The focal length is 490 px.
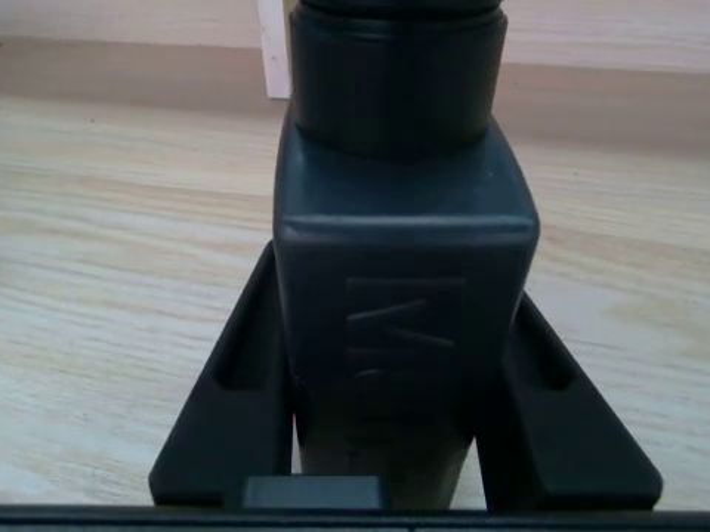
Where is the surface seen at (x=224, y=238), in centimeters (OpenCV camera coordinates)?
(-6.3, -1.3, 23.2)

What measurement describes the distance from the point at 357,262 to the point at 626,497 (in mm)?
47

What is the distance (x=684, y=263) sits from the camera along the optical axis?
0.701 feet

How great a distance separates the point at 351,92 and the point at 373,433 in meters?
0.059

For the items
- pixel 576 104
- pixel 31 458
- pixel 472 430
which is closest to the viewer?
pixel 472 430

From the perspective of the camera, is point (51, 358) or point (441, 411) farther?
point (51, 358)

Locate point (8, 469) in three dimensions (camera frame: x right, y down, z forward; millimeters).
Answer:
(-110, 64, 149)

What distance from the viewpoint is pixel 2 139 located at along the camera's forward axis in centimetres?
31.7

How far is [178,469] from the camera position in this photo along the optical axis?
67 mm

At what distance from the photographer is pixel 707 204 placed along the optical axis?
24.4cm

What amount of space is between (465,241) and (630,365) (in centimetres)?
14.6

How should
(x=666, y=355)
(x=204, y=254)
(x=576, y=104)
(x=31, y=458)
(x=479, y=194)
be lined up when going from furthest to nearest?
(x=576, y=104) > (x=204, y=254) > (x=666, y=355) > (x=31, y=458) > (x=479, y=194)

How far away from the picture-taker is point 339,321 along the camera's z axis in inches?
2.75

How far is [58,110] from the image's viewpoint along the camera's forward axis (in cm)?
34.8

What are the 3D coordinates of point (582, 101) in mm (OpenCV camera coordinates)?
(151, -110, 330)

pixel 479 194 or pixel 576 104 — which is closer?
pixel 479 194

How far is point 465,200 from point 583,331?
146 mm

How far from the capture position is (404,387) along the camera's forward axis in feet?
0.261

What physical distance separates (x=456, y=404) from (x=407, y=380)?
11mm

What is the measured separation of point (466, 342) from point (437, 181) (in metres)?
0.024

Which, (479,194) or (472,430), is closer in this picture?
(479,194)

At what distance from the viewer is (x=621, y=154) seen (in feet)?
0.914

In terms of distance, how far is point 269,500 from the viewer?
0.060 m
